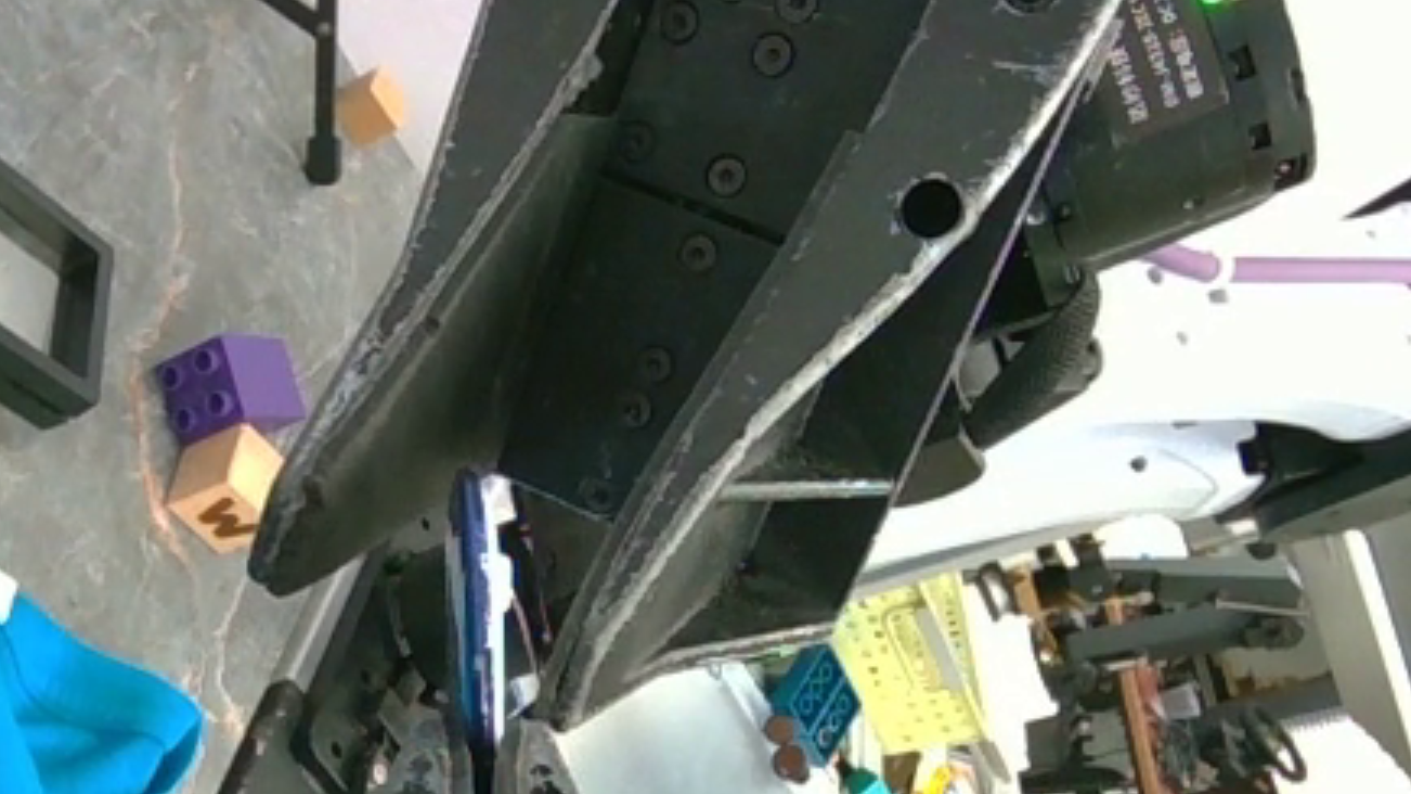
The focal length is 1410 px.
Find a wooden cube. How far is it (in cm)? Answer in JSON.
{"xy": [229, 479], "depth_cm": 48.2}
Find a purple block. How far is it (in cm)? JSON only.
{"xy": [229, 385], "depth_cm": 49.5}
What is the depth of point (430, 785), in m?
0.12
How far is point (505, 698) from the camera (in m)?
0.14
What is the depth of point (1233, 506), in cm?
51.0
